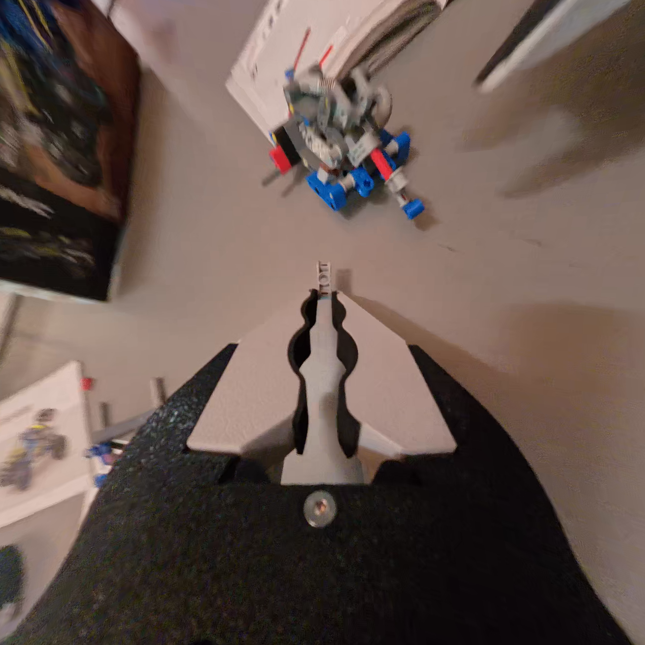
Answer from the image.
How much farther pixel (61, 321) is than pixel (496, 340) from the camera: 117 millimeters.
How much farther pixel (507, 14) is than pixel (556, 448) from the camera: 41 millimeters.
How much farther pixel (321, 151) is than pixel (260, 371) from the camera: 74 millimeters.
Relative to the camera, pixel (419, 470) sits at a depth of 60 millimeters.
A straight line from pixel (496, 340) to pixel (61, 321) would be 355 millimeters long.
